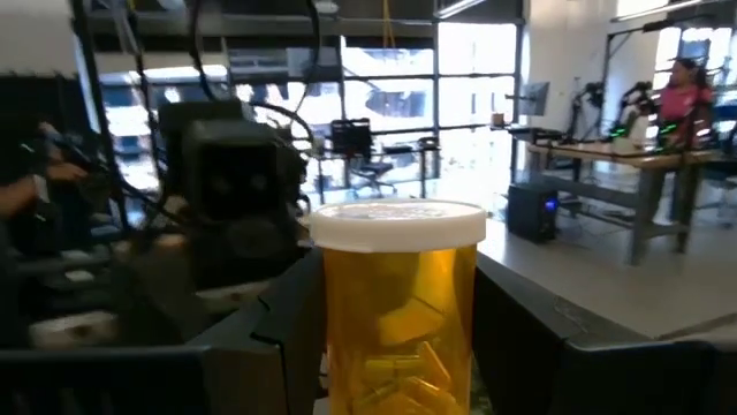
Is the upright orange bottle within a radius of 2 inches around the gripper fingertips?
Yep.

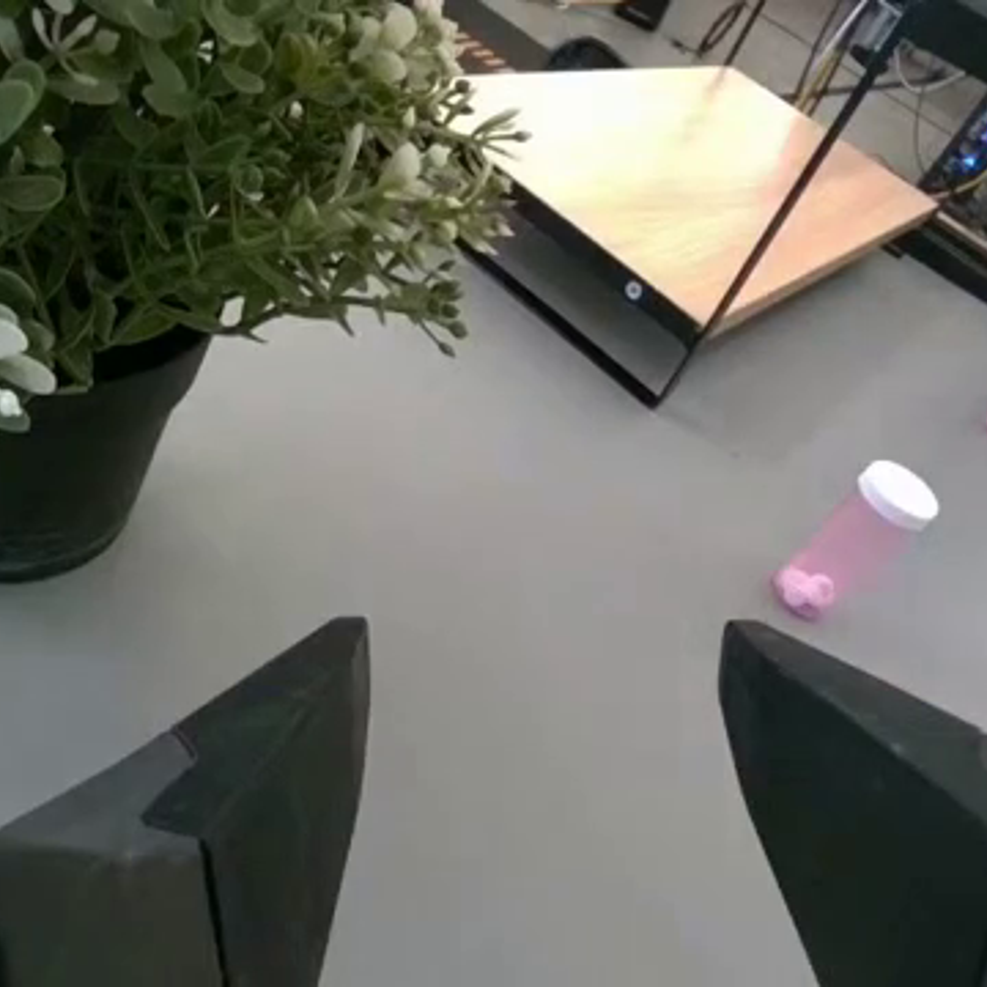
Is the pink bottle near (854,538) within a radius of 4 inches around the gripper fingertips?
Nope.

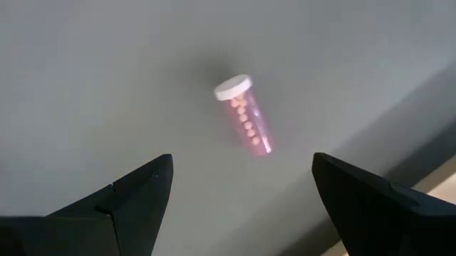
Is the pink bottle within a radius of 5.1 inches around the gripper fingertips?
Yep.

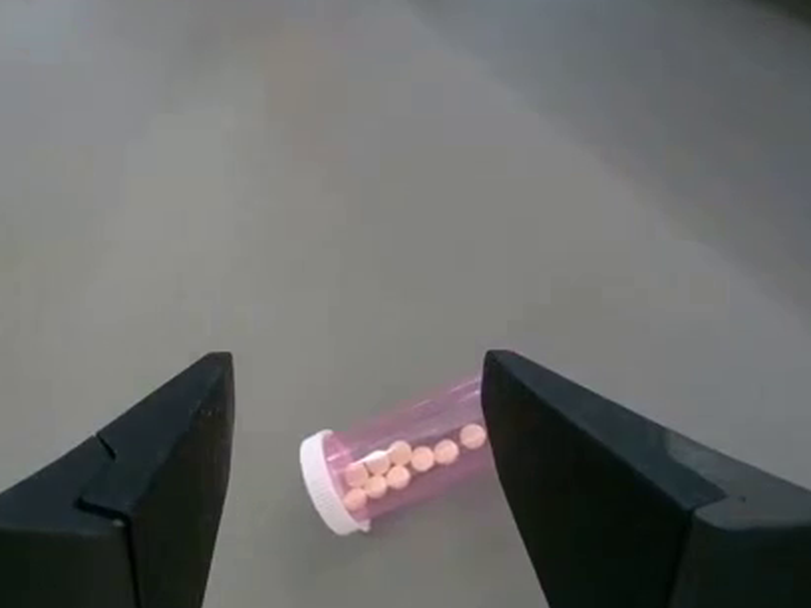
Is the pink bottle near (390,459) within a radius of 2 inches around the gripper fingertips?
Nope.

